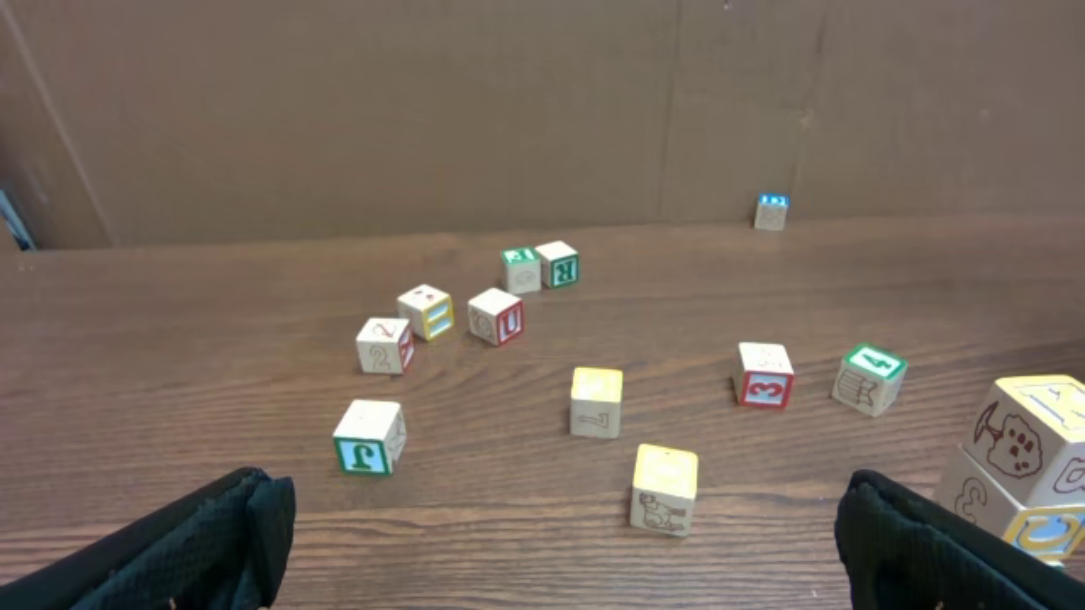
Would the yellow-faced cube at (597, 382) make it through a 14 mm-wide passage? -> no
Edge to edge, how wide is the white turtle-pictured cube at (385, 339) in millimeters? A rough figure will do. -> approx. 38 mm
How far from the camera would you say the yellow-faced cube at (597, 382) is in millimeters? A rough figure will do. -> approx. 336 mm
Give me the range from the camera to the white turtle-pictured cube at (385, 339). [millimeters] A rough figure will do. -> approx. 383 mm
Estimate the distance that separates the white turtle-pictured cube at (385, 339) and the yellow-faced cube at (597, 382). [millimeters] A rough figure will do. -> approx. 152 mm
